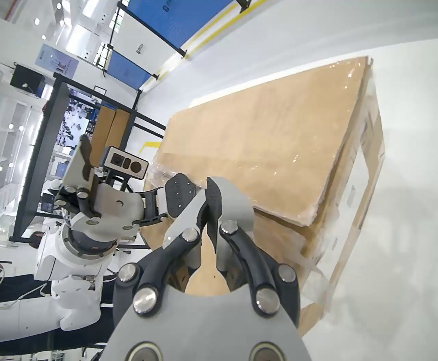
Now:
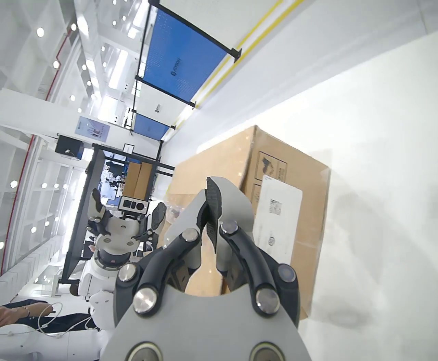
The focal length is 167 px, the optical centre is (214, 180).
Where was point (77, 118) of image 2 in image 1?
[40, 45]
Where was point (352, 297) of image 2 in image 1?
[378, 300]
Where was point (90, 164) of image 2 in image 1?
[48, 103]
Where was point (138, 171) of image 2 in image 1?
[111, 121]
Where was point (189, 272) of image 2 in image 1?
on the gripper
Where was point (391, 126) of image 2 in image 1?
out of view
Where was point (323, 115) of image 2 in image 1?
[382, 85]
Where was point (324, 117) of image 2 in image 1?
[383, 87]
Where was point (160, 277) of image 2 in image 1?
on the gripper
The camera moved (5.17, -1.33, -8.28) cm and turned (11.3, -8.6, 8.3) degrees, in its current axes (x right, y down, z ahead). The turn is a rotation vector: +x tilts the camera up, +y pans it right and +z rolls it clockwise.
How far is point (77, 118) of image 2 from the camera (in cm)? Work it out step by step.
Match in image 1: (40, 45)
Lens distortion: too large to triangulate
Depth by eye: about 318.6 cm
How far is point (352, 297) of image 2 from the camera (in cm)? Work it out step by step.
Match in image 1: (378, 300)
Lens distortion: too large to triangulate
Depth by eye: about 19.6 cm
